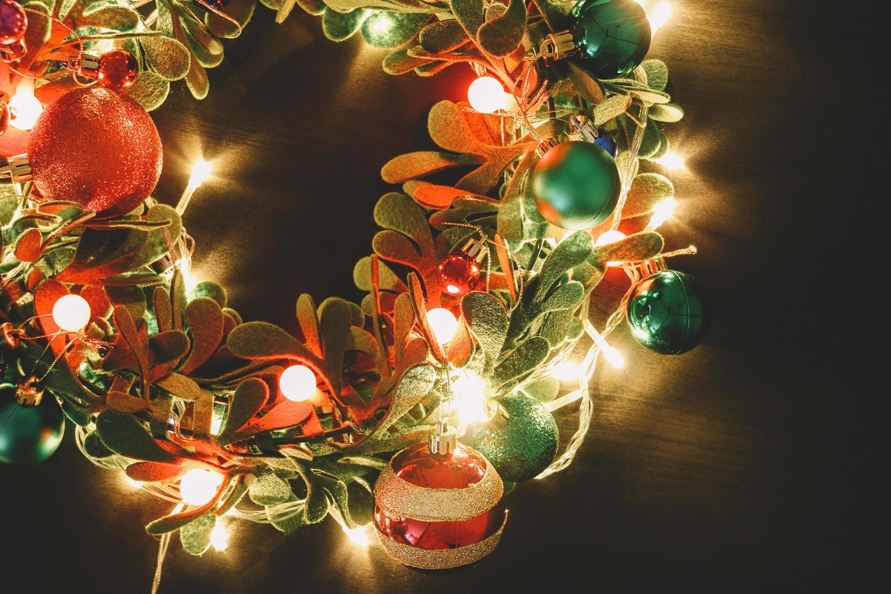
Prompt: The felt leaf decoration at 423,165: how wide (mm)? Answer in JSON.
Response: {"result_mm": 13}

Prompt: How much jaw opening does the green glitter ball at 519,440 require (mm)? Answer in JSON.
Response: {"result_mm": 37}

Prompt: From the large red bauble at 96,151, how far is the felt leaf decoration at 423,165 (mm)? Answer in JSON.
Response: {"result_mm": 152}

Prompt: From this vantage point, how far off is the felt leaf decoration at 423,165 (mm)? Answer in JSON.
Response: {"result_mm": 325}

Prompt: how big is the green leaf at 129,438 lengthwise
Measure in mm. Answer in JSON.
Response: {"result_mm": 40}

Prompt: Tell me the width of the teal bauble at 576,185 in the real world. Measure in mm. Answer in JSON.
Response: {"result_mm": 38}

